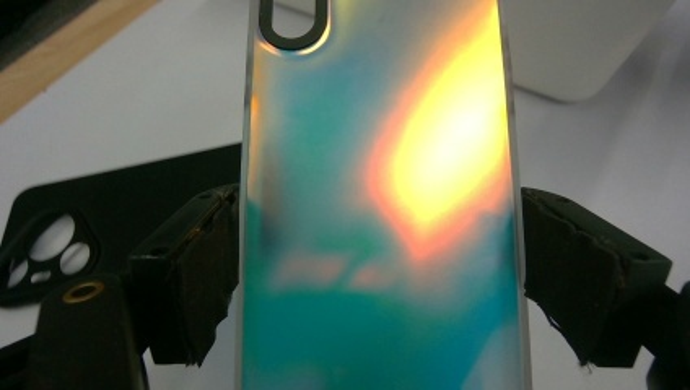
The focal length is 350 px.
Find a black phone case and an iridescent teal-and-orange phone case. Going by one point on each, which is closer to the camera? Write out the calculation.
Black phone case: pixel (49, 244), depth: about 20.2 cm
Iridescent teal-and-orange phone case: pixel (375, 202), depth: about 8.2 cm
Depths: 8.2 < 20.2
Closer: iridescent teal-and-orange phone case
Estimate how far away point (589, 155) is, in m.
0.21
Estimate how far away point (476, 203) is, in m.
0.08
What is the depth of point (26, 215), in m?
0.21
